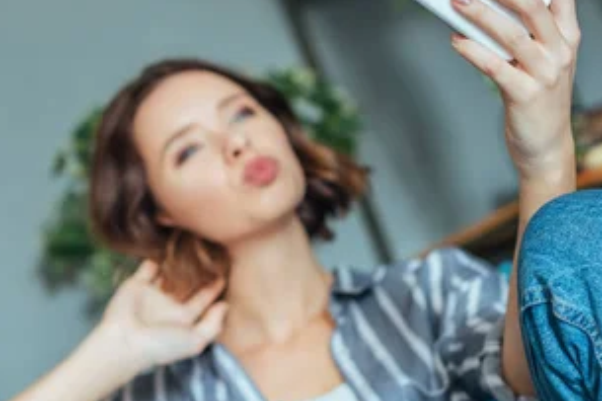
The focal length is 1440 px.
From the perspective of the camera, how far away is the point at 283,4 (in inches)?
120

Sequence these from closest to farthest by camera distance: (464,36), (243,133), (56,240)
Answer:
1. (464,36)
2. (243,133)
3. (56,240)

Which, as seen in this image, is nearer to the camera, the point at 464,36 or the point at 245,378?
the point at 464,36

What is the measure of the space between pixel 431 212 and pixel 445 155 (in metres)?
0.13

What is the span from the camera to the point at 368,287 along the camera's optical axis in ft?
5.30

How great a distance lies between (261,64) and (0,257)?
693 millimetres

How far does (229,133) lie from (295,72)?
96 centimetres

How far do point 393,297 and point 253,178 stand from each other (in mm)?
202

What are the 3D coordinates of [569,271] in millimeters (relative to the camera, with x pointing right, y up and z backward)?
(177, -47, -952)

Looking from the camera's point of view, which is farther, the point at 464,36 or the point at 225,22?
the point at 225,22

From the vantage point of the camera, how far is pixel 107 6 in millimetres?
2891

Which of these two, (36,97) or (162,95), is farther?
(36,97)

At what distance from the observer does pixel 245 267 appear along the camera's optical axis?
163 centimetres

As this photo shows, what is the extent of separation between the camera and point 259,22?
118 inches

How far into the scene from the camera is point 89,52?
2845mm

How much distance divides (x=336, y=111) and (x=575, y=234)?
1657 millimetres

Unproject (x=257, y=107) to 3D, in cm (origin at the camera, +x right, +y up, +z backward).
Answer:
(-5, 11, -170)

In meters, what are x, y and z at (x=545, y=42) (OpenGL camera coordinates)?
(0.19, 0.12, -1.12)

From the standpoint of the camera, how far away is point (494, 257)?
2.89 meters

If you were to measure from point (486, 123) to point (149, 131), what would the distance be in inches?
59.6

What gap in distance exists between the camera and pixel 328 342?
63.1 inches

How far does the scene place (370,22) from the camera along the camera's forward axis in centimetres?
308

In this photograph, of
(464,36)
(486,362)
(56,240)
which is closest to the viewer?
(464,36)
